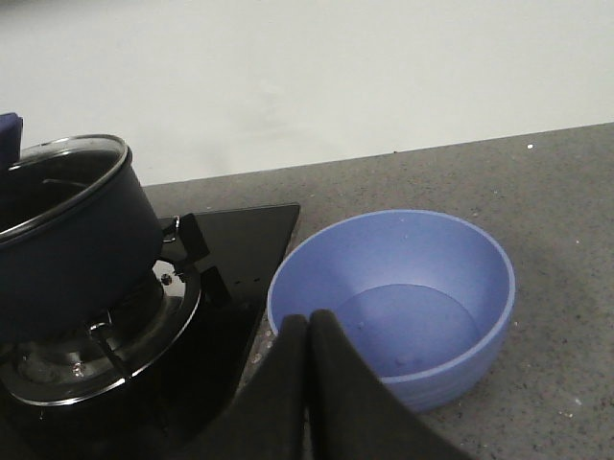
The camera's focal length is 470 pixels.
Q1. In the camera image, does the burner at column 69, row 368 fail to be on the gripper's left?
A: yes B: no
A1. B

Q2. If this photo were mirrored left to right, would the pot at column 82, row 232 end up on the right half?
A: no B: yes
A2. B

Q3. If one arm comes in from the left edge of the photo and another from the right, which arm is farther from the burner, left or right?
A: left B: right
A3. B

